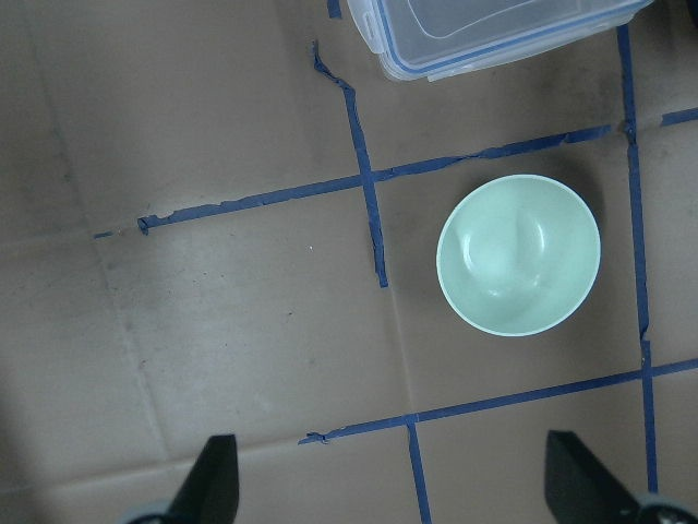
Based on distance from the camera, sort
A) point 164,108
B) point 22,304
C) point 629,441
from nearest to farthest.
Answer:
1. point 164,108
2. point 22,304
3. point 629,441

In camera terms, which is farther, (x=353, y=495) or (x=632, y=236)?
(x=353, y=495)

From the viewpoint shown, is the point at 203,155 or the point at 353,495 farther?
the point at 353,495

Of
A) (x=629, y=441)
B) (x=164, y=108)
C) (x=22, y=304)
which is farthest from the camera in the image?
(x=629, y=441)

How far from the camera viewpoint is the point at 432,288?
1.542 feet

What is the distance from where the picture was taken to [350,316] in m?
0.473

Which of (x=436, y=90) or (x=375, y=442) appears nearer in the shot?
(x=436, y=90)

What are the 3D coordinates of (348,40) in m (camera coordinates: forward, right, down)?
(0.422, -0.006, -0.182)

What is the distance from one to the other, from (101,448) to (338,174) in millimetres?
355

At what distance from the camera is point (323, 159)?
1.450 feet

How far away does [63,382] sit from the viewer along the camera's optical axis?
47.9cm

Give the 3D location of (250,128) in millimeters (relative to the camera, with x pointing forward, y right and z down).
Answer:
(435, -91, -112)

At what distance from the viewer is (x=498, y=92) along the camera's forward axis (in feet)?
1.428

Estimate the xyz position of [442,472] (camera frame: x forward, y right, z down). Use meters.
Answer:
(0.511, 0.088, 0.216)

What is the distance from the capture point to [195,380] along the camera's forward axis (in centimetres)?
48.2

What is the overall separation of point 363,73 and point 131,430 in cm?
40.1

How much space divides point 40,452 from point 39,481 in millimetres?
34

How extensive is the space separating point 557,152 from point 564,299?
13.1 cm

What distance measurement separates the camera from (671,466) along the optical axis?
51.8cm

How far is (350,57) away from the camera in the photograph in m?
0.425

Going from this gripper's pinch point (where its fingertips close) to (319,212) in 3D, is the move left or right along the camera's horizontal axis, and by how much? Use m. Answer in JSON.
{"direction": "left", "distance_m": 0.044}

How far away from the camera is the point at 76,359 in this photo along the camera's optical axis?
0.474m

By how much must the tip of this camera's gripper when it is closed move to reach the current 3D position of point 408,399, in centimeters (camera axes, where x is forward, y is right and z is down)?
(33.3, 4.1, 7.7)

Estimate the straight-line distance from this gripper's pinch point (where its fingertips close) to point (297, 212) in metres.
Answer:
0.315

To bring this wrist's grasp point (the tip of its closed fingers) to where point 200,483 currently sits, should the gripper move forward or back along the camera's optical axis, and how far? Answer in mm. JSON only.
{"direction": "back", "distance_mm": 43}

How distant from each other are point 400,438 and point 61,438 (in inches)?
13.10

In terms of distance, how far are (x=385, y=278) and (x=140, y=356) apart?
24.2 centimetres
